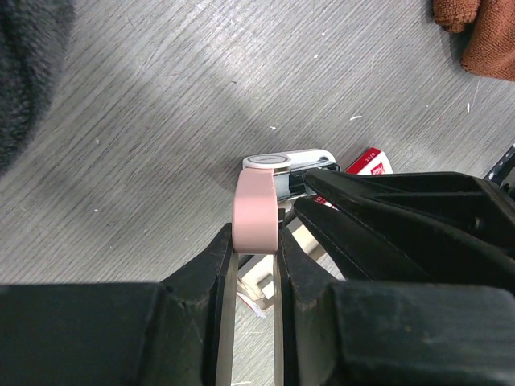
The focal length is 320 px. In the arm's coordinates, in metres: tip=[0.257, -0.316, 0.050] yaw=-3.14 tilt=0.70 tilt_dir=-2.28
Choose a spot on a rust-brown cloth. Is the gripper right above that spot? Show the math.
Rust-brown cloth: pixel (488, 55)
Spot straight below the gripper: (223, 203)
Offset right in the picture ≈ 0.180 m
Offset up in the picture ≈ 0.082 m
Picture right, in the arm's axes = (cos(yaw), sin(yaw)) = (cos(-3.14), sin(-3.14)) = (-1.000, -0.002)
Picture up, in the arm's axes = (-sin(yaw), cos(yaw)) = (0.002, -1.000)
Move = offset right · picture right + offset up · picture up = 0.180 · (-1.000, -0.002) + 0.082 · (0.002, -1.000) = (-0.180, -0.082) m
New position = tip + move = (0.257, -0.316) + (-0.180, -0.082) = (0.077, -0.398) m
Length of the move = √((-0.180)² + (-0.082)²) = 0.198 m
Lined up (within 0.02 m)? 0.198 ≥ 0.02, so no
